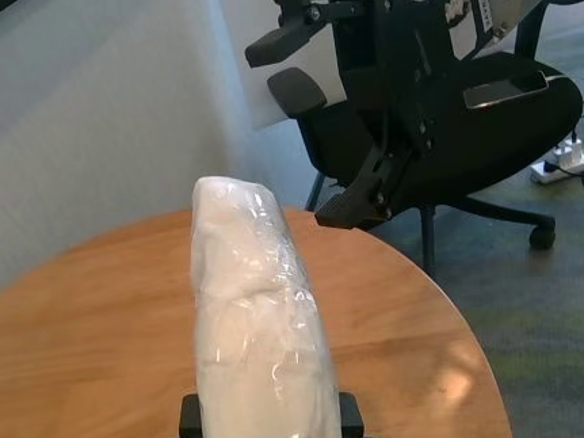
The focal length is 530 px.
Q: Point to a black office chair, then give the depth in centimetres.
A: (473, 153), 108.2 centimetres
Q: Depth to the surface at (29, 228), please.
A: 70.6 centimetres
Q: Which object, the surface at (229, 374) or the surface at (451, 220), has more distance to the camera?
A: the surface at (451, 220)
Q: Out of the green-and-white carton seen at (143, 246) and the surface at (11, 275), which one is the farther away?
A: I can't see the green-and-white carton here.
